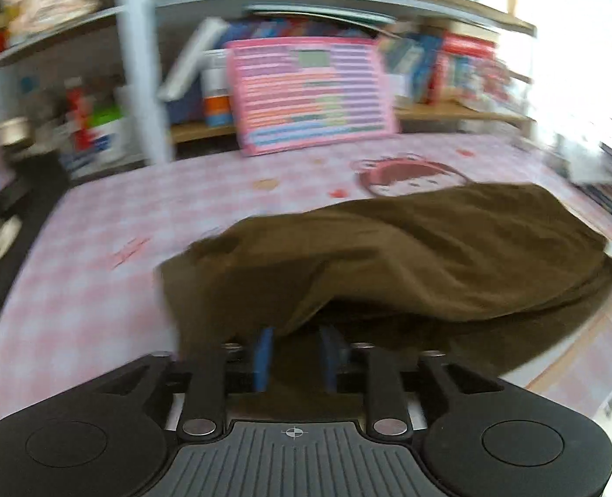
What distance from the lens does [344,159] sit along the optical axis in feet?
1.72

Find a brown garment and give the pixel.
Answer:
(404, 253)

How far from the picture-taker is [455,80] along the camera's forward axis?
2.438 ft

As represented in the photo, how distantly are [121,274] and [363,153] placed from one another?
0.43 m

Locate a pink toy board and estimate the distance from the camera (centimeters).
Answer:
(310, 94), 54.4 centimeters

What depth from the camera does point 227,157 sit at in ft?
1.75

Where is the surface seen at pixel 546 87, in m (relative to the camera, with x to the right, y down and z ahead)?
(0.688, -0.459, 0.654)

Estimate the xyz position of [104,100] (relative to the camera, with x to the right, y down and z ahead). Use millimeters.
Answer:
(-433, -324, 556)

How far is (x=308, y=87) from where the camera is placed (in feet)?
1.77

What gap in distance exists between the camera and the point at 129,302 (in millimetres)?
278

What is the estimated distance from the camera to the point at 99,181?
49.1cm

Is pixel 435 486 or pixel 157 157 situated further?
pixel 157 157

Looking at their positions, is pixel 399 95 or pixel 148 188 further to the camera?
pixel 399 95

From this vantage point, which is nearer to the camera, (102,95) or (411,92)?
(102,95)

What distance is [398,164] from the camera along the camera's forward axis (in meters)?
0.52

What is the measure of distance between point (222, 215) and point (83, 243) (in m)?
0.19

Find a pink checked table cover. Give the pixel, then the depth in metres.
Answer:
[90,257], 0.328 metres

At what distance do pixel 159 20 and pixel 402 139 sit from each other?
62.4 cm

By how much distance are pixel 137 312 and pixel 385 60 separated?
678 millimetres

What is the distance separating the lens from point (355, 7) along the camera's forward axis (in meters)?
0.58
